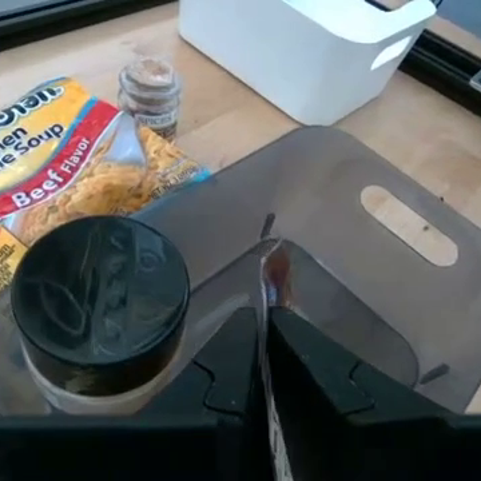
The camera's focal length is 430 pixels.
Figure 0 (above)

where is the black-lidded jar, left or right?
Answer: left
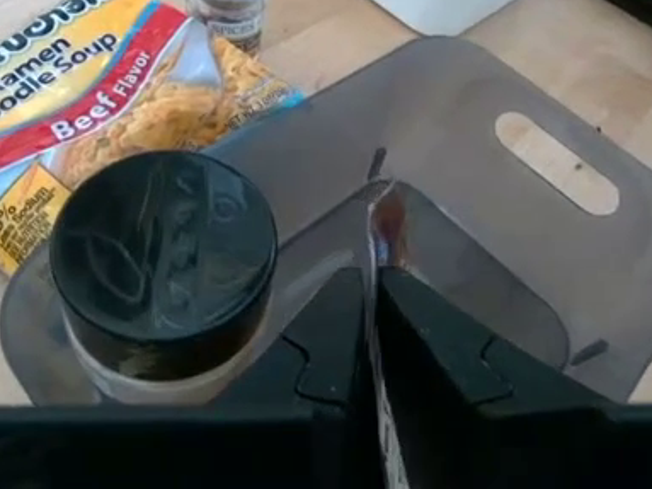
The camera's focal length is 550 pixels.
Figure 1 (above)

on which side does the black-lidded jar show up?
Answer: left
